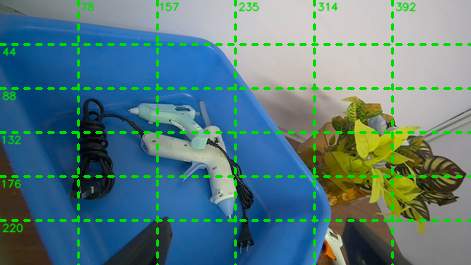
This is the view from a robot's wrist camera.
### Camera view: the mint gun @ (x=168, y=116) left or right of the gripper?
Left.

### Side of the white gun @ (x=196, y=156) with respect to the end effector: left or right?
Left.

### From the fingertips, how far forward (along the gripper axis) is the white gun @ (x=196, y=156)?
19.4 cm.

